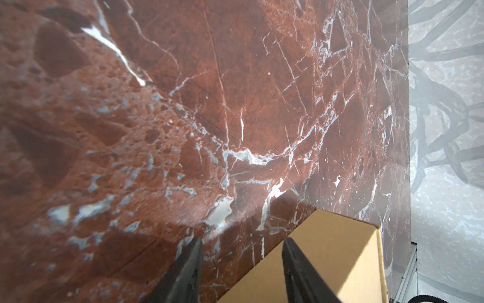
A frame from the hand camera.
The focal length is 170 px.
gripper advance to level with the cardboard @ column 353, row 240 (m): 0.020
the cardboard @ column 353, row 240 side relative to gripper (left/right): right
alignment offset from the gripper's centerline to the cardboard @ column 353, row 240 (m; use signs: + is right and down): [0.082, 0.021]
